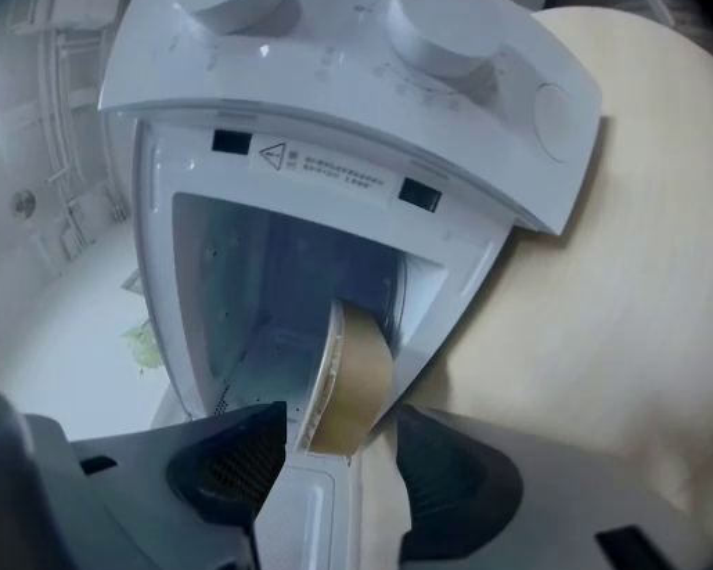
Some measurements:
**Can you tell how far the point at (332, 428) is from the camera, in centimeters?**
Maybe 12.4 cm.

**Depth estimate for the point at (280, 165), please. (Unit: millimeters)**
Roughly 99 mm from the viewpoint.

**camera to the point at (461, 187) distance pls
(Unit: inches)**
Its depth is about 4.0 in.

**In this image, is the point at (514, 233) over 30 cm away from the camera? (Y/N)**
N

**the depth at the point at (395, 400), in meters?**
Somewhere near 0.198 m.

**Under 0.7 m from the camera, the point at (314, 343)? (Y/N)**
Y

